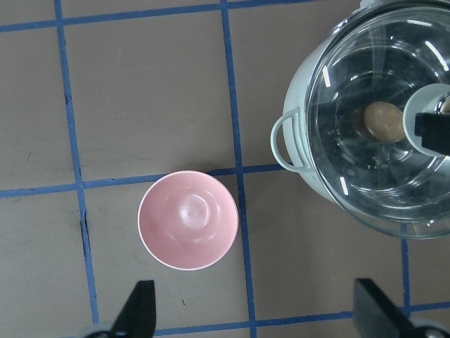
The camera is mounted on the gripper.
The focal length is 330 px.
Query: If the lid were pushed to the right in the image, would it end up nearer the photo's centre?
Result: no
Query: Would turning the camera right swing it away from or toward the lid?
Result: toward
